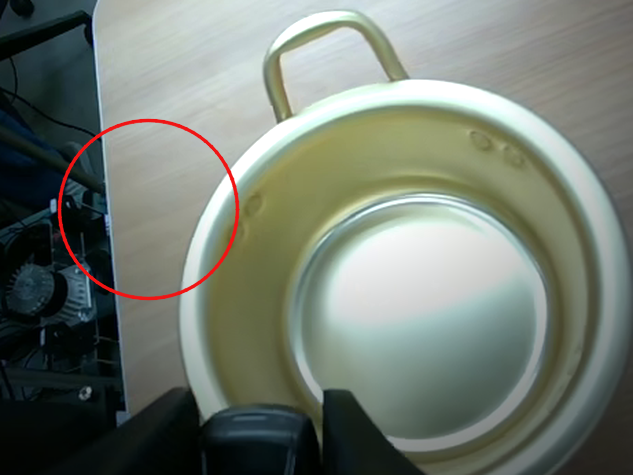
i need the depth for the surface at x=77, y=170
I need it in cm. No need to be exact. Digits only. 105
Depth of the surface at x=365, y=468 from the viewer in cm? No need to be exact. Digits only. 8
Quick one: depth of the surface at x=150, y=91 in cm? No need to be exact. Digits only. 36
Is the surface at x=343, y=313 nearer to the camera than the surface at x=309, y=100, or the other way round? surface at x=343, y=313
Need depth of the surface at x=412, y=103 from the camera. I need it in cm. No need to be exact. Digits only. 21
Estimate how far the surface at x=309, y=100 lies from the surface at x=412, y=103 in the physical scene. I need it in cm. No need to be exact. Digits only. 11
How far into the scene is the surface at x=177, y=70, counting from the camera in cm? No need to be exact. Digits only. 36
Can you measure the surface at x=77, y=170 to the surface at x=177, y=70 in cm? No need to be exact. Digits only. 78
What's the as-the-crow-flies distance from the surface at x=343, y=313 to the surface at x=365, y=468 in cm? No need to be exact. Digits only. 17
